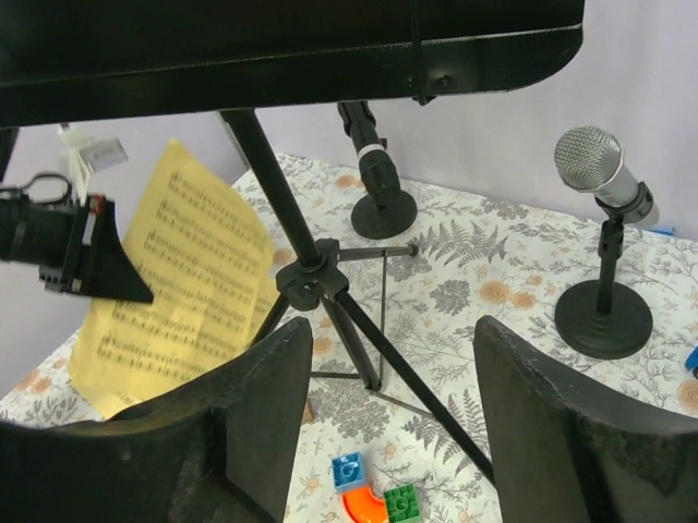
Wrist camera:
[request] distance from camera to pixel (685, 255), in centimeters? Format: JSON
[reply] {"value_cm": 58.5}
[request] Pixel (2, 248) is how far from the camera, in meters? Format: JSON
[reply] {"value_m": 0.438}
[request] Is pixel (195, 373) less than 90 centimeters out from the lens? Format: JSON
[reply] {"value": true}
